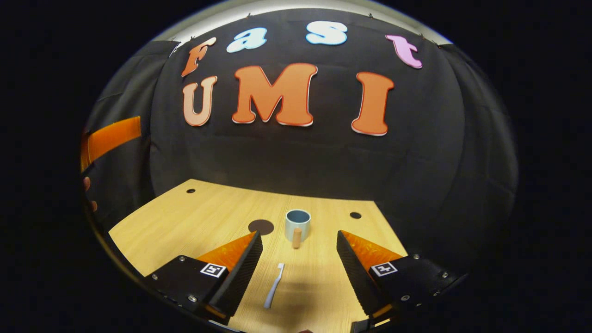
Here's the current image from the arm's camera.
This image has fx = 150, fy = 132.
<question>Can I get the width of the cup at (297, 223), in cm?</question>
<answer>7.0</answer>
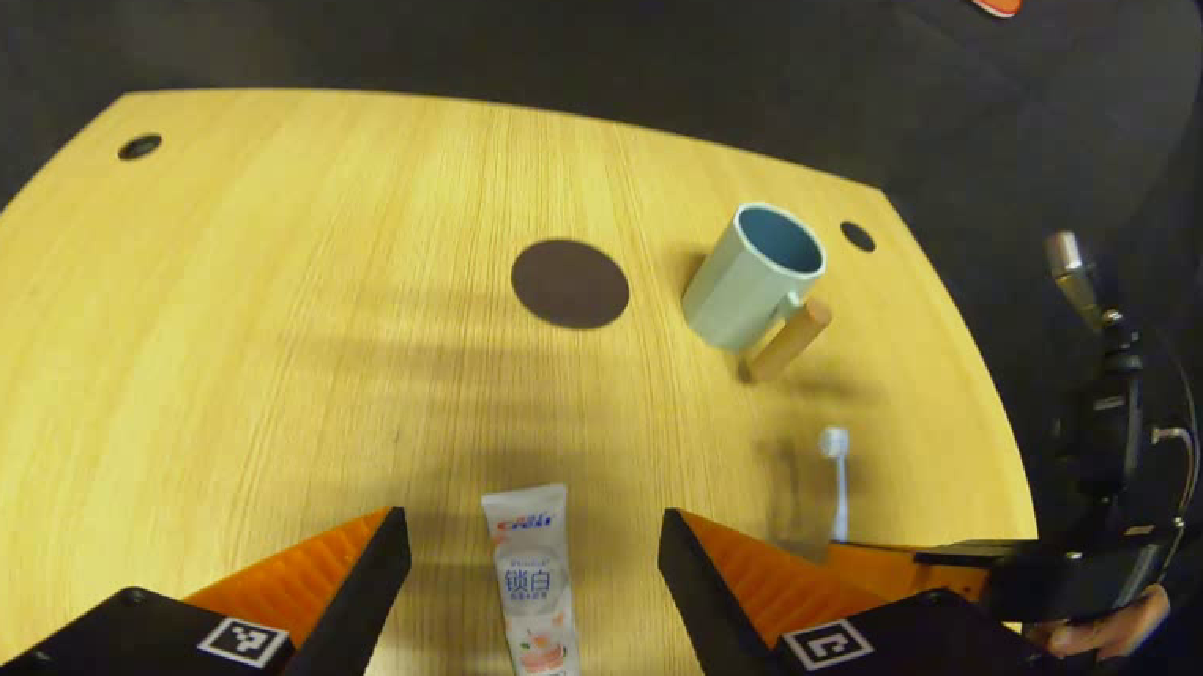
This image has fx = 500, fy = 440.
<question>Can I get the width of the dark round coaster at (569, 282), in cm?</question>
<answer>10.5</answer>
